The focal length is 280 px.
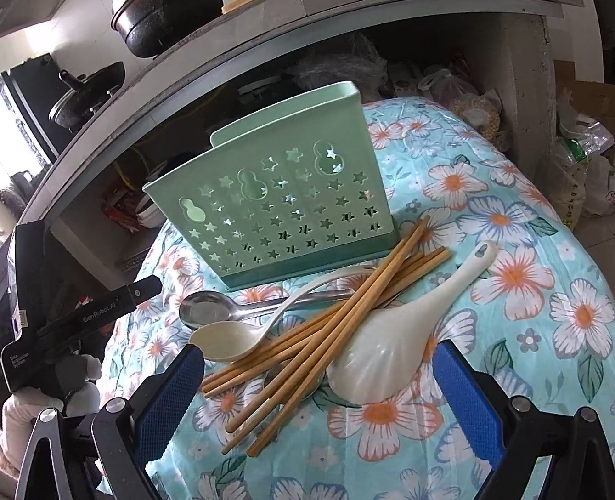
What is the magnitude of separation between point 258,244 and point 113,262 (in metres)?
0.948

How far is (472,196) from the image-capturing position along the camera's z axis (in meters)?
0.236

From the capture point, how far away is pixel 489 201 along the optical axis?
0.732 feet

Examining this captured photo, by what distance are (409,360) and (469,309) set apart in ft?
0.191

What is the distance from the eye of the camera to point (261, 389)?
200 mm

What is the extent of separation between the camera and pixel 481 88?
565mm

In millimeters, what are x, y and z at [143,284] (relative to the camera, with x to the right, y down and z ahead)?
(-142, 28, 214)

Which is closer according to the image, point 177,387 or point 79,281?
point 177,387

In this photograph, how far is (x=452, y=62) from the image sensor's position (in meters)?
0.646

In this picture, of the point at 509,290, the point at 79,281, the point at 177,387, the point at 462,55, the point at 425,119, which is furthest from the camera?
the point at 79,281

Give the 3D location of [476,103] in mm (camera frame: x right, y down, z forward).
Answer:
(390, -352, 510)

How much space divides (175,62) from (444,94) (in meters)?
0.624

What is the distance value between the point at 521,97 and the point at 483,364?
611mm

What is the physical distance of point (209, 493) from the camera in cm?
14.1

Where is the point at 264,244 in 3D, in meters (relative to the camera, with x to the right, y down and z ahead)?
(-0.039, -0.005, 0.252)

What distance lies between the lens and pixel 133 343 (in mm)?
292

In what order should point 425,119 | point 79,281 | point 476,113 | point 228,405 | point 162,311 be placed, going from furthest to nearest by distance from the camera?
point 79,281
point 476,113
point 425,119
point 162,311
point 228,405

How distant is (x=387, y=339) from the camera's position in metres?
0.179

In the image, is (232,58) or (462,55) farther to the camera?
(462,55)

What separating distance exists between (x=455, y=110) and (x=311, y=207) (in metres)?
0.551

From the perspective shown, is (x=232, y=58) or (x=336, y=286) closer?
(x=336, y=286)

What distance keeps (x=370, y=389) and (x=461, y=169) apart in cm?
23.9

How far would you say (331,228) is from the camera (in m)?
0.237
